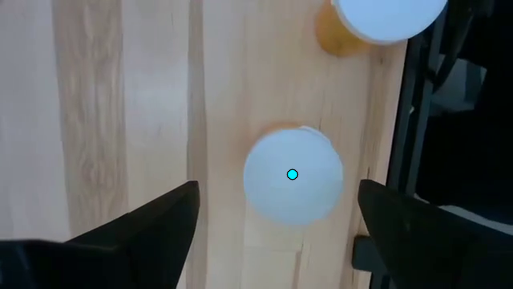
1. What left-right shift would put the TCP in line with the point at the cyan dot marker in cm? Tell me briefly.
0.5 centimetres to the right.
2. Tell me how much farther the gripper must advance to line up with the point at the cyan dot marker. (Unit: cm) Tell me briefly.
The point at the cyan dot marker is 0.5 centimetres ahead.
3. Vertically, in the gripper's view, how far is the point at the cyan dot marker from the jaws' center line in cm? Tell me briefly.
Move 0.6 centimetres up.
